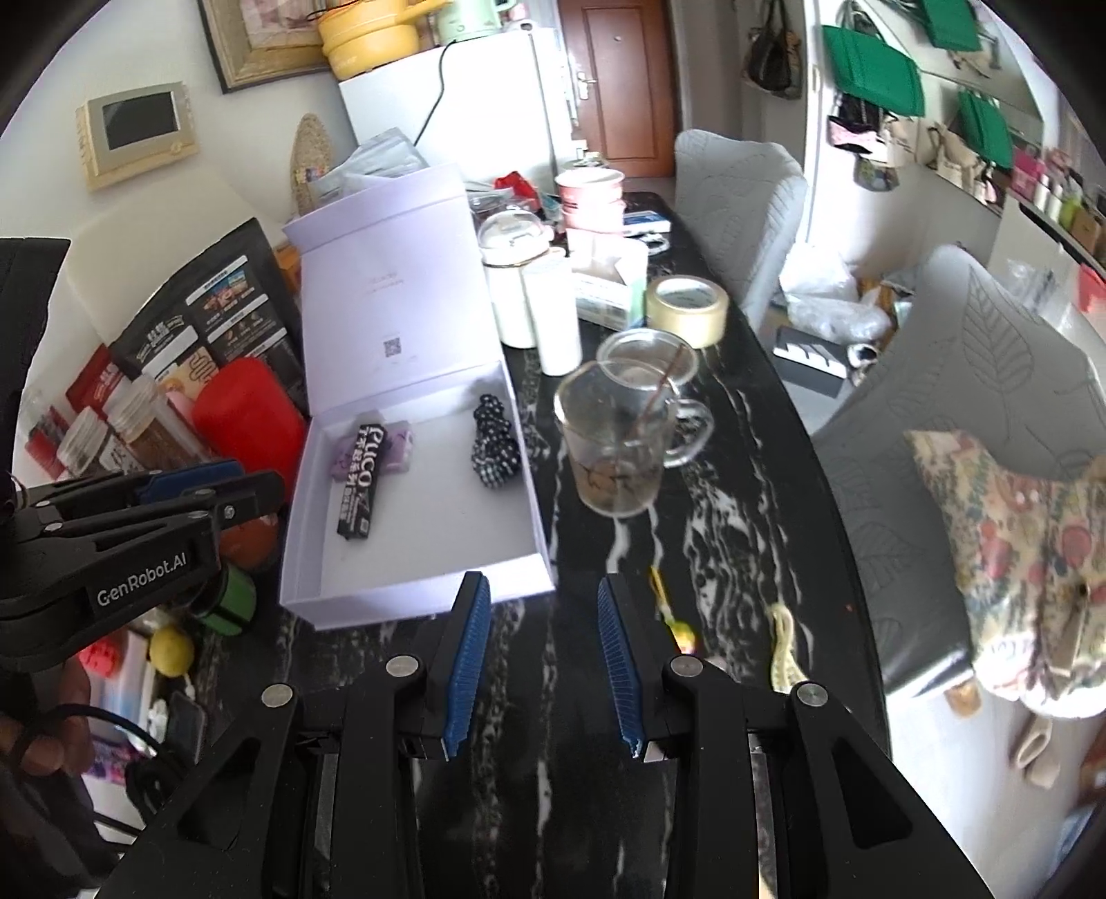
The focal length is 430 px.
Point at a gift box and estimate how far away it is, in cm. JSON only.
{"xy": [401, 341], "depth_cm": 41.9}
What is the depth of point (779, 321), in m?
1.58
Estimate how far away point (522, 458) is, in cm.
35.9
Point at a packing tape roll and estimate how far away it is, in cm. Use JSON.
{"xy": [685, 310], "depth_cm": 44.7}
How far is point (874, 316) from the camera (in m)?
1.28
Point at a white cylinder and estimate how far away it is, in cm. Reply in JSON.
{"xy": [547, 279], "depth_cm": 38.7}
